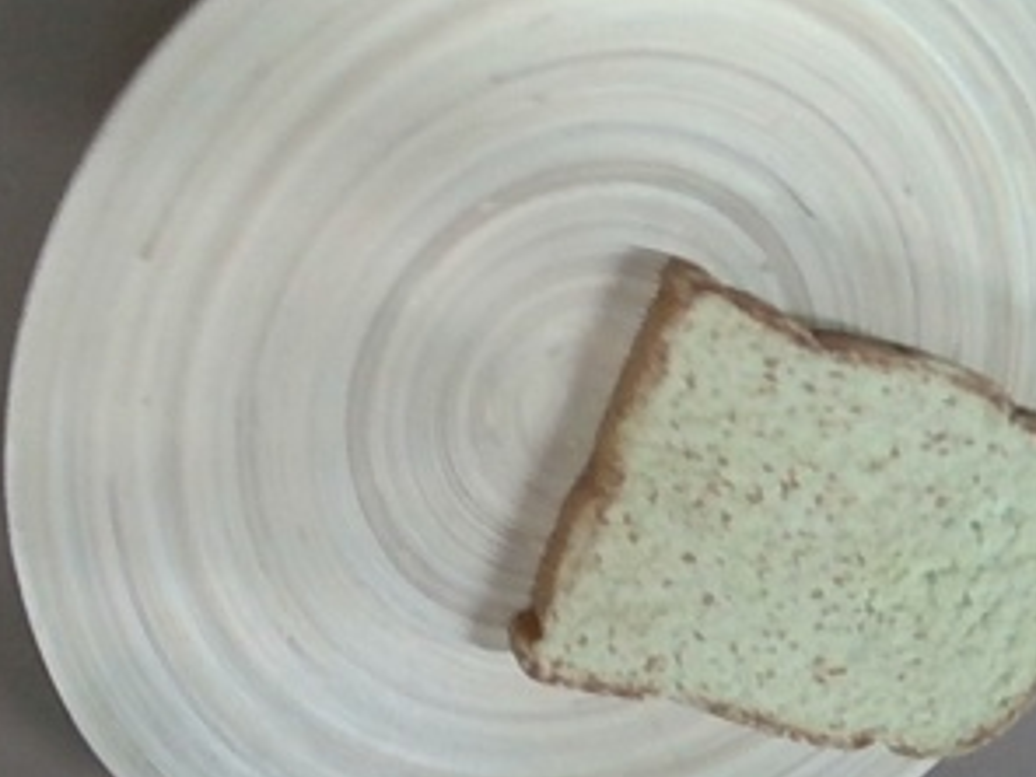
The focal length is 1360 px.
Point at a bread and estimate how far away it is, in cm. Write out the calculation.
Location: (820, 554)
Opposite edges: (759, 730), (898, 348)
Span in the image = sqrt((898 - 759)^2 + (730 - 348)^2) = 407 px
Real span: about 11.3 cm
Depth = focal length * real span / span in the image = 1360 * 11.3 / 407 = 37.8 cm
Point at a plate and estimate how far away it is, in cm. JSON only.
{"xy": [348, 274], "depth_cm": 33.2}
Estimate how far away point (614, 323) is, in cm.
36.1
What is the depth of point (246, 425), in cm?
33.8
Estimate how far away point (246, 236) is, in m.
0.314
